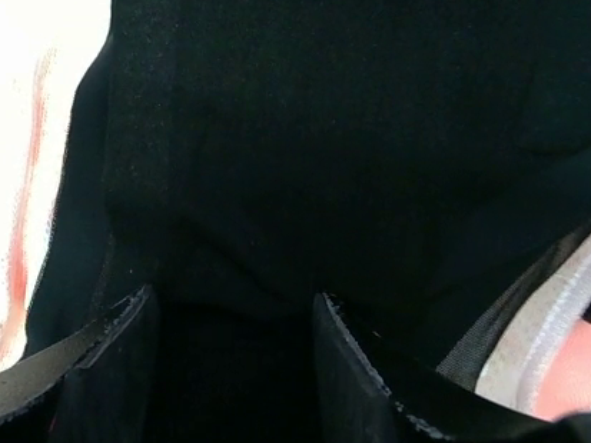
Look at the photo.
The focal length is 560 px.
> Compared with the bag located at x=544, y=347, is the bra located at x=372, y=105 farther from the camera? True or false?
false
